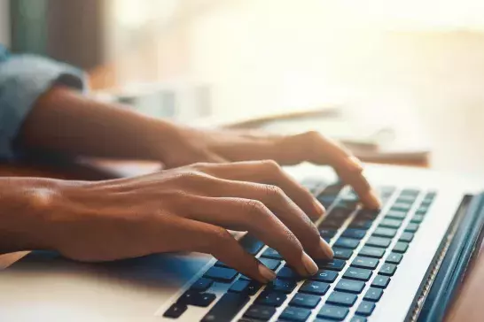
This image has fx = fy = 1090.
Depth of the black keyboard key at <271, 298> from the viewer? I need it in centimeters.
52.5 centimetres.

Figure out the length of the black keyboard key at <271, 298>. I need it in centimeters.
1.5 centimetres.

